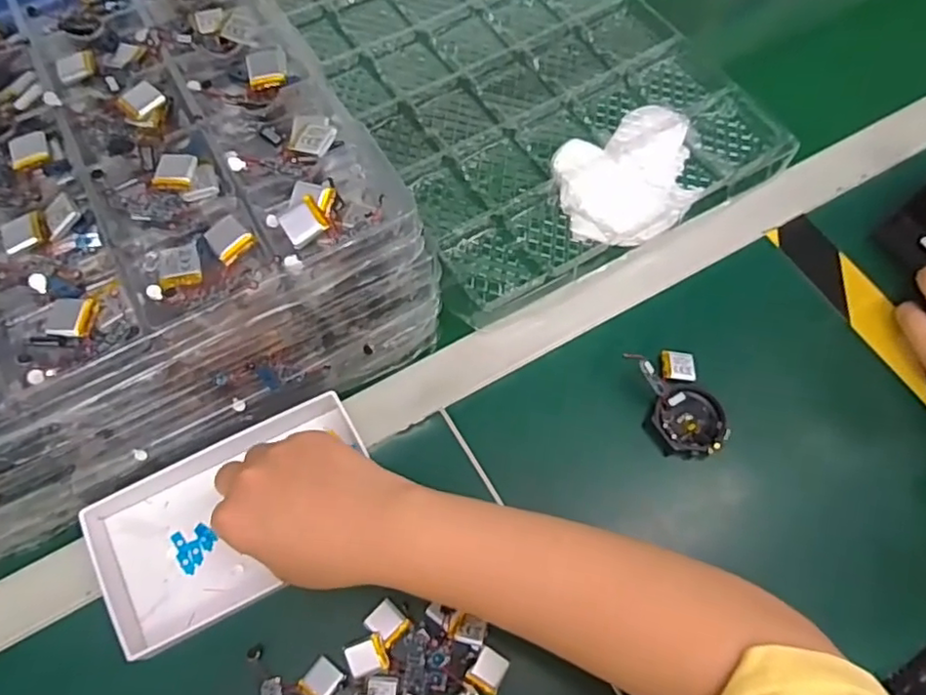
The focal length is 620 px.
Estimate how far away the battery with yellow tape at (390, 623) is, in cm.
38.3
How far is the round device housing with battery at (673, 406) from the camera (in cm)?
43.3
